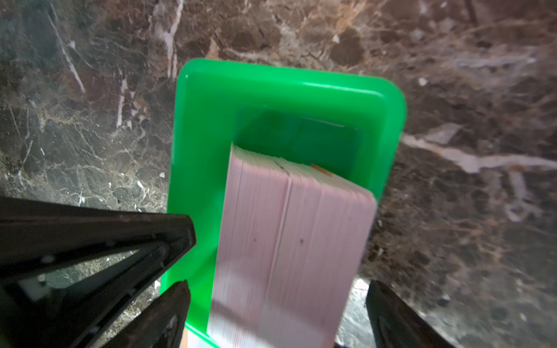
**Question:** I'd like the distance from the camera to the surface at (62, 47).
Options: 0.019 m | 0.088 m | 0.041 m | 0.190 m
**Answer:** 0.190 m

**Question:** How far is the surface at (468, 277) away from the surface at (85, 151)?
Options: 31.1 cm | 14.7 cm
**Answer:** 31.1 cm

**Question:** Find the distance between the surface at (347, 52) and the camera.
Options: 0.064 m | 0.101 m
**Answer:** 0.101 m

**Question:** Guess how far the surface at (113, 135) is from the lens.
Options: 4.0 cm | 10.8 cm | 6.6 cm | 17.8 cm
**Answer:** 17.8 cm

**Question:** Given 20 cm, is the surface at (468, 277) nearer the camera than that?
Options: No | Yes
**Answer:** Yes

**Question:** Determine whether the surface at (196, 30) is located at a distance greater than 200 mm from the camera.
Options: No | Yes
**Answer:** No

